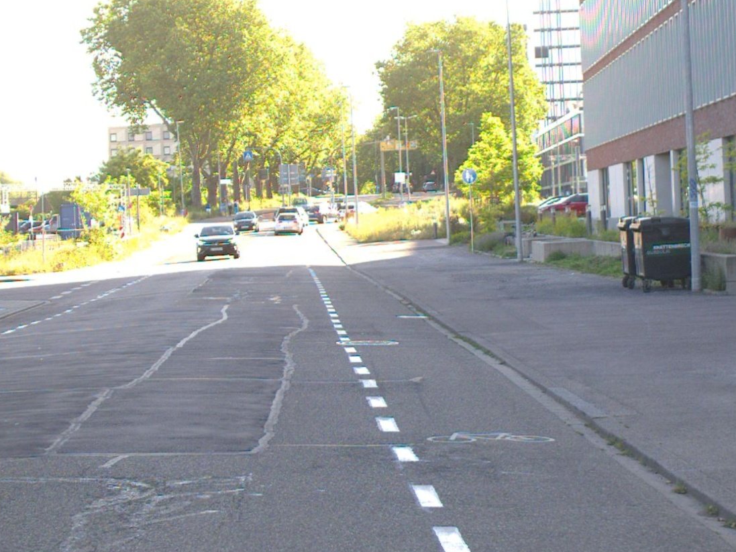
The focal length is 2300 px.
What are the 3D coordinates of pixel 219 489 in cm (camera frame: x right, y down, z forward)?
(-85, 121, 1315)

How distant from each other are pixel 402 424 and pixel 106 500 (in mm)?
4641

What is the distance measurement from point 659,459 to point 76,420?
469 centimetres

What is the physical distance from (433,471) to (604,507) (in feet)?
5.92

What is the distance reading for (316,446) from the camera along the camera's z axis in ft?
50.4

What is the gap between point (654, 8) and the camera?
259 feet

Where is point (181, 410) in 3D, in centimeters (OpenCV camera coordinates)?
(-145, 104, 1778)

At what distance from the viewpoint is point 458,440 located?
15.8 meters

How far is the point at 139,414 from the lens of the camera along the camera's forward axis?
17.7m

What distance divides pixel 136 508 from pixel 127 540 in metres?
1.38

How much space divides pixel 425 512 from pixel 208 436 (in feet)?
13.7

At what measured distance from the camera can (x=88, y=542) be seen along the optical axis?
10.9 metres

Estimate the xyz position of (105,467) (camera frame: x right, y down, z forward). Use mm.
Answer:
(-1623, 1174, 14209)

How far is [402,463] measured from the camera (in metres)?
14.3

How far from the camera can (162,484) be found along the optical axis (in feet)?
43.9

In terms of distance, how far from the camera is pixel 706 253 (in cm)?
4072

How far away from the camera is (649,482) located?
1345 centimetres
